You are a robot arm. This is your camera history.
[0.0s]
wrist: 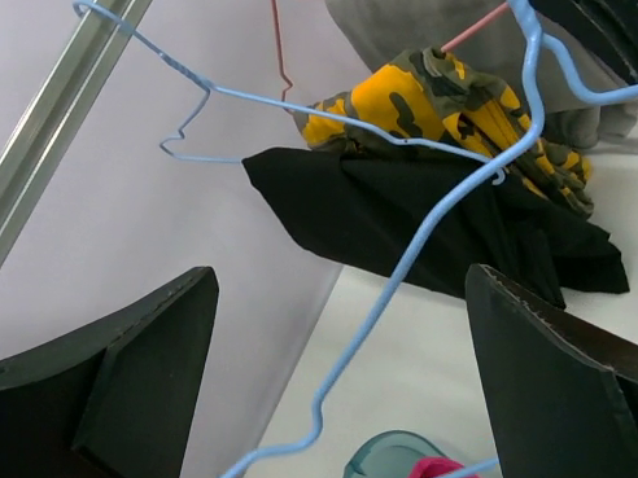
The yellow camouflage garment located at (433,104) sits 0.366m from the camera.
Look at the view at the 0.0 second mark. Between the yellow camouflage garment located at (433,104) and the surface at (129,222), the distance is 0.448m.
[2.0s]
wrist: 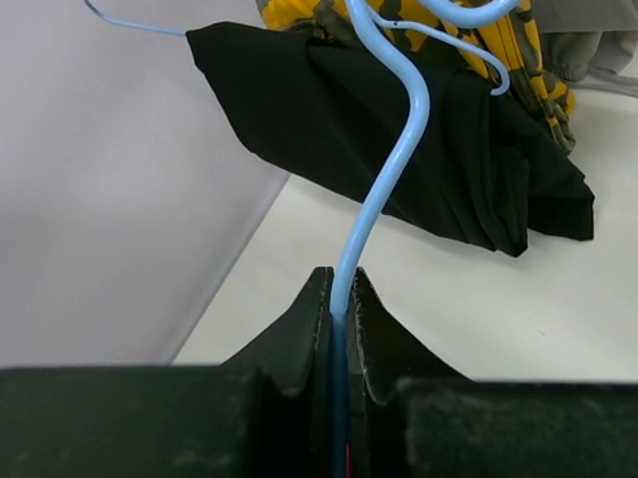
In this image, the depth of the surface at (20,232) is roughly 0.590m.
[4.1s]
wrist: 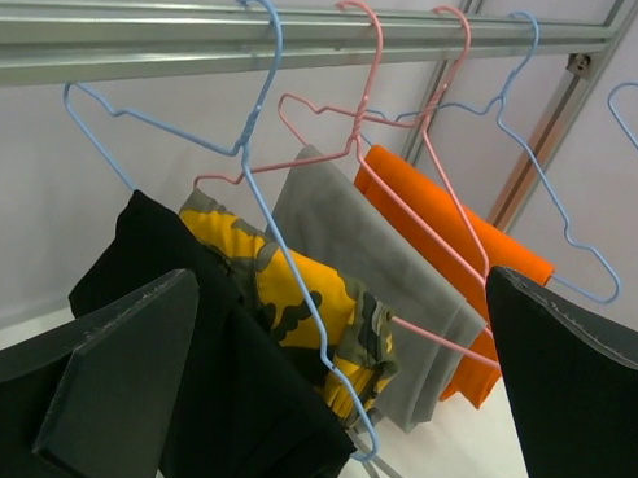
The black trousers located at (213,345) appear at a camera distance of 0.400m.
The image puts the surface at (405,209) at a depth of 0.625m.
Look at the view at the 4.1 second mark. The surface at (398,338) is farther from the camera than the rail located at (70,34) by 0.290m.
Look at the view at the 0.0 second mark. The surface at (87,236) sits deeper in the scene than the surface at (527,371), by 0.536m.
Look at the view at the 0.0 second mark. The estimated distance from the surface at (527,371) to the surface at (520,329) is 0.008m.
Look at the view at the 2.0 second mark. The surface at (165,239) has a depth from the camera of 0.704m.
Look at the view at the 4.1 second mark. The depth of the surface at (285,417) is 0.370m.
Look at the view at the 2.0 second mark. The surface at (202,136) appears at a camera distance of 0.680m.
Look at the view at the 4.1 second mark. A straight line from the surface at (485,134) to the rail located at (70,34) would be 0.868m long.
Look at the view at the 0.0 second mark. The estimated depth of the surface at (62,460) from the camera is 0.072m.
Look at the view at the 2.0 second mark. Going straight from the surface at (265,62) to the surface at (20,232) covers 0.394m.
